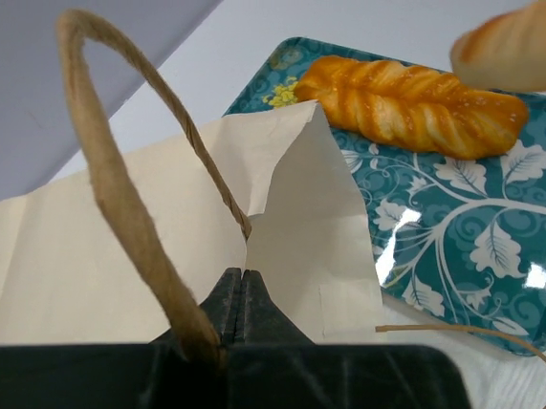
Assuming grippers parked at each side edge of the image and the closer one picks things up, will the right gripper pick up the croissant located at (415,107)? yes
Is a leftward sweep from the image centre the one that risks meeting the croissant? no
